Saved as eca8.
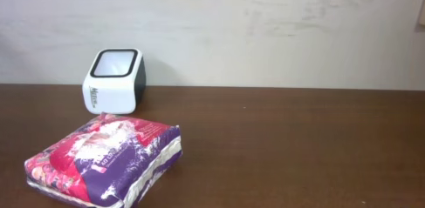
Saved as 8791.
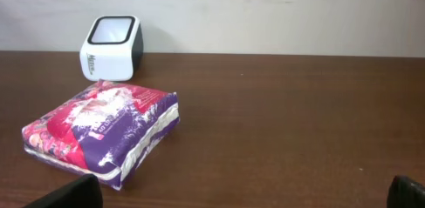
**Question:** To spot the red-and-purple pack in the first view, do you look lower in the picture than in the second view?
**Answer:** yes

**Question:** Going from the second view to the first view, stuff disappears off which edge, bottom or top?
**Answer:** bottom

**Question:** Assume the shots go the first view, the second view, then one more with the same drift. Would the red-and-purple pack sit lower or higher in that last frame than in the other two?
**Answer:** higher

